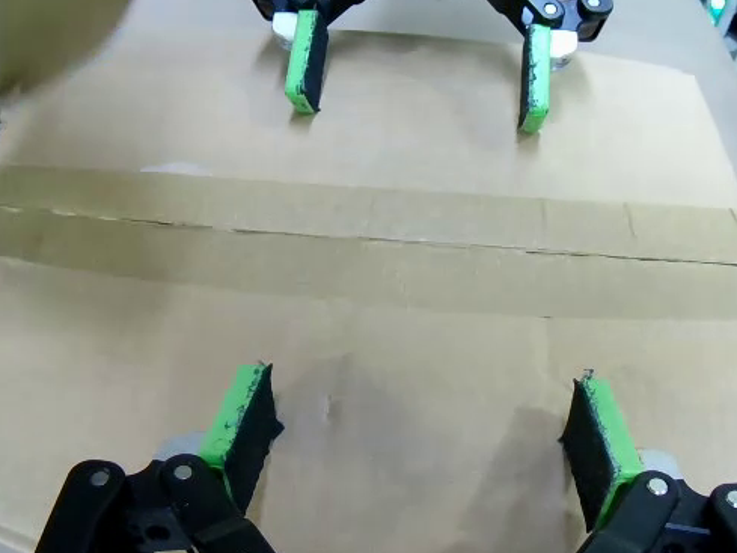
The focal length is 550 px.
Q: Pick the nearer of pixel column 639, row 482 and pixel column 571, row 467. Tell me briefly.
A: Pixel column 639, row 482, it seems.
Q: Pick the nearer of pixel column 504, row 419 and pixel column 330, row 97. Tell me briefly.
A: Pixel column 504, row 419, it seems.
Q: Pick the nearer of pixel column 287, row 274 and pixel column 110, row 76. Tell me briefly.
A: Pixel column 287, row 274, it seems.
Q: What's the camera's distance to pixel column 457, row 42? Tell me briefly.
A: 241 mm.
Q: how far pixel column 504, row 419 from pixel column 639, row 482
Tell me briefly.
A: Around 62 mm, point to point.
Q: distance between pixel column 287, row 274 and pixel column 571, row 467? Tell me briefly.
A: roughly 107 mm
